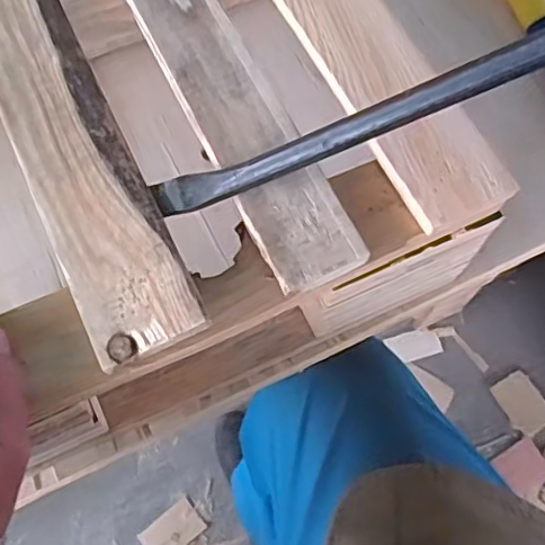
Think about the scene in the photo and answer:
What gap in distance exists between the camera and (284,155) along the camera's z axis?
0.341 m

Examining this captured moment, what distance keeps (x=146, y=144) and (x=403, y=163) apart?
238 millimetres

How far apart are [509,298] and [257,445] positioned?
2.326 feet

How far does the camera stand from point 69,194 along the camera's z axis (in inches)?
14.22

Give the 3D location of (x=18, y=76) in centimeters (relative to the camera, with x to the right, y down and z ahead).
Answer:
(-15.5, -12.0, 39.0)

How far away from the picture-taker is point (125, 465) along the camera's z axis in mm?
1051

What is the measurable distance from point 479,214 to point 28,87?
276 mm

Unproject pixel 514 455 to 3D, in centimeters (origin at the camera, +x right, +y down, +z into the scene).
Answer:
(38.4, 29.0, 109.1)

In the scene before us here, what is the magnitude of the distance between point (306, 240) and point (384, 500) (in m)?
0.241

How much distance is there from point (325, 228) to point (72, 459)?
23.5cm

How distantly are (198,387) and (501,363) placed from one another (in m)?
0.830

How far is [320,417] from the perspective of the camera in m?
0.567

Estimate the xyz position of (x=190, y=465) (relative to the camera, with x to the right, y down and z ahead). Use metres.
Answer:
(-0.131, 0.304, 1.055)

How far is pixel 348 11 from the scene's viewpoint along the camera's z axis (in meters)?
0.421

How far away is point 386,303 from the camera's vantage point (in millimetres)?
462

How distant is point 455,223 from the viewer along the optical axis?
378 mm

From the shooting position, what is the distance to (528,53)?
0.285 meters

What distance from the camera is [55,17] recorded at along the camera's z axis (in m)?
0.406
